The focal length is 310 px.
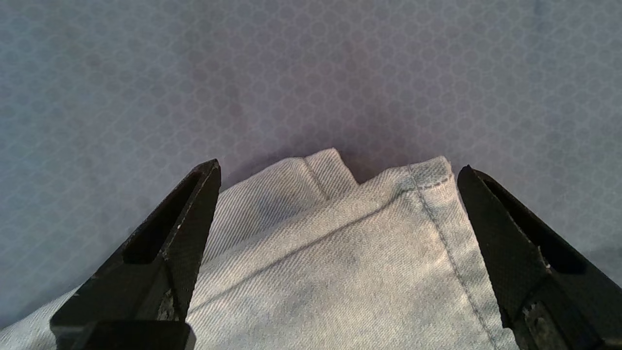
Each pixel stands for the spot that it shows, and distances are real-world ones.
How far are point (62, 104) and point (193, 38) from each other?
6.9cm

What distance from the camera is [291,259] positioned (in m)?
0.15

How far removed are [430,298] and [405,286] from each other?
1.5 centimetres

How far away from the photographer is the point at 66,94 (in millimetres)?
147

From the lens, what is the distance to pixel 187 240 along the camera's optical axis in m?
0.09

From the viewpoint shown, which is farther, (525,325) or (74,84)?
(74,84)

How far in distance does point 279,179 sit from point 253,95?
0.146ft

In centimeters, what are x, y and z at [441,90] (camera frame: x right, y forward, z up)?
(6.6, 15.9, 4.4)

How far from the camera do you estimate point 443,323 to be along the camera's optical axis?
6.23 inches

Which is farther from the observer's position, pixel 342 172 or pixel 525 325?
pixel 342 172

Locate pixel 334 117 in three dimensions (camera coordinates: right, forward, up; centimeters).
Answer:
(1.1, 15.9, 3.0)

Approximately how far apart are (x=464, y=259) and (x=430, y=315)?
33 millimetres

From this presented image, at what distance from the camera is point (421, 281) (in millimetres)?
157

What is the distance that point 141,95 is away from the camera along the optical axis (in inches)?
5.94

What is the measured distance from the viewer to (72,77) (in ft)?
0.48

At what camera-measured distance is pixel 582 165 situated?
0.512 ft

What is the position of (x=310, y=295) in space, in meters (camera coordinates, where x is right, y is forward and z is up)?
(-0.001, 0.147, -0.056)

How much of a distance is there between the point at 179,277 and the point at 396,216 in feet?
0.34

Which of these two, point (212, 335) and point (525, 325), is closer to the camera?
point (525, 325)

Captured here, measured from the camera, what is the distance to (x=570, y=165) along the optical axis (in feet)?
0.51

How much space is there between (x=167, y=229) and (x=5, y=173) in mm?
121
